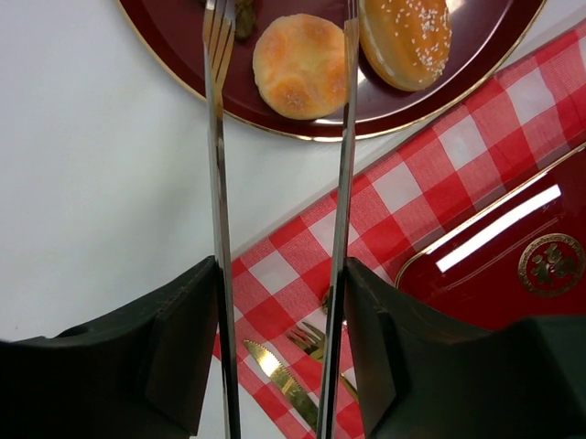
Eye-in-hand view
How far off is the round dark-red plate at column 174, row 55 from whoever took this picture?
A. 0.06 m
B. 0.24 m
C. 0.12 m
D. 0.03 m
Answer: B
I'm trying to figure out how much farther back point column 532, row 207 is than the browner seeded roll at column 406, row 38. Any idea?
A. 0.07 m
B. 0.04 m
C. 0.10 m
Answer: A
How far away from the viewer does the bread at column 300, row 66 sit?
A. 0.11 m
B. 0.91 m
C. 0.22 m
D. 0.45 m
Answer: C
Find the depth of point column 226, row 74.
A. 0.09 m
B. 0.25 m
C. 0.15 m
D. 0.05 m
Answer: B
